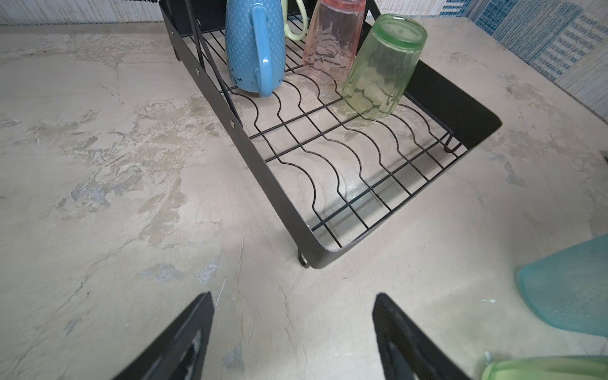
My fingers need to get to the rack @ (461, 108). Left or right, up or down, forward or back, by how much each, in metres?
right: 0.230 m, up: 0.044 m, forward: 0.241 m

